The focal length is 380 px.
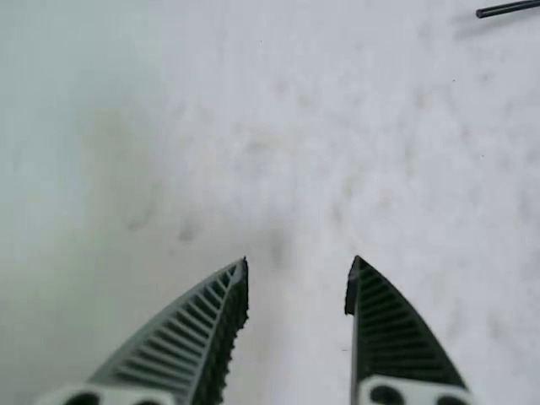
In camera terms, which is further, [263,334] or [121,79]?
[121,79]

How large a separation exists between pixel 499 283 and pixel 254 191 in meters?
0.096

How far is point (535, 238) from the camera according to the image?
0.453 feet

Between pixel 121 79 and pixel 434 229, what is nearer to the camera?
pixel 434 229

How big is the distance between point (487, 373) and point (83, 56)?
20.9 cm

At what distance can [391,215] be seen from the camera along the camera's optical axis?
0.146m

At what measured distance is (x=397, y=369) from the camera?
0.274 ft

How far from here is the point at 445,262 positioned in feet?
0.462

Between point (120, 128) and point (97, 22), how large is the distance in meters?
0.052

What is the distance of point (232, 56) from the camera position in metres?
0.164

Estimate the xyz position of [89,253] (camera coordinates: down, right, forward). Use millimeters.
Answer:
(24, -73, 164)

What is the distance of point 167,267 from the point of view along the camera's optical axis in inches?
6.19

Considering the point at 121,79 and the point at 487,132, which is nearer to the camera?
the point at 487,132

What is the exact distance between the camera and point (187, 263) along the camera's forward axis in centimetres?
15.6

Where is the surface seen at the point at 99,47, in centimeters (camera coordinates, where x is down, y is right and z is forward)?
(-6.8, -7.4, 17.5)

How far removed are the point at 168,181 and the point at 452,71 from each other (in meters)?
0.122

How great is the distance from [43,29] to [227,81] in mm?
94

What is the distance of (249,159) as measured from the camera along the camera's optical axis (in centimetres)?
15.8

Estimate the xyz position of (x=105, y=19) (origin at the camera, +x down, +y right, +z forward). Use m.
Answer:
(-0.081, -0.071, 0.176)

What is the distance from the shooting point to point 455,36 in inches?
5.94

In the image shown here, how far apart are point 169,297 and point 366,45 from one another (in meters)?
0.129
